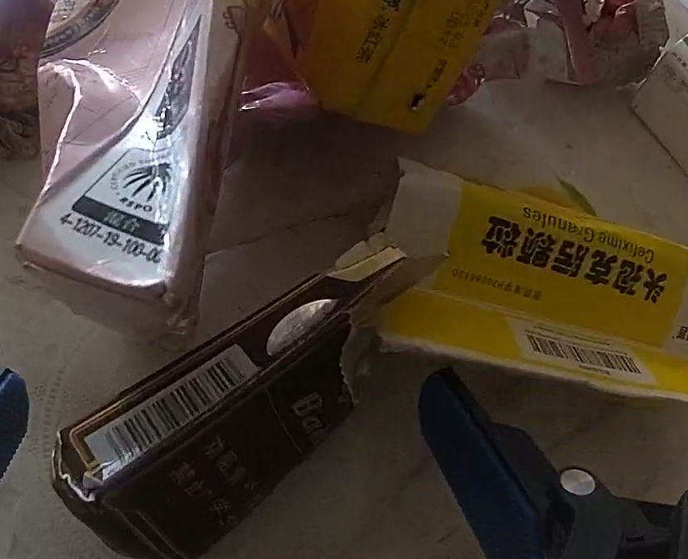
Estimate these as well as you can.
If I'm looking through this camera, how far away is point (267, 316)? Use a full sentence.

The camera's distance to point (267, 316) comes out to 99mm.

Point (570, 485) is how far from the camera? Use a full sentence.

The image puts point (570, 485) at a depth of 76mm.

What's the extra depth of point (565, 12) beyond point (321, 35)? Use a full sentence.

Along the optical axis, point (565, 12) is offset behind point (321, 35) by 48mm.

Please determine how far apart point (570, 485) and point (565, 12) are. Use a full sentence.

A straight line from point (570, 485) to point (565, 12) would be 161mm long.

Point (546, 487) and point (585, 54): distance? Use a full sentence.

Point (546, 487) and point (585, 54) are 162mm apart.

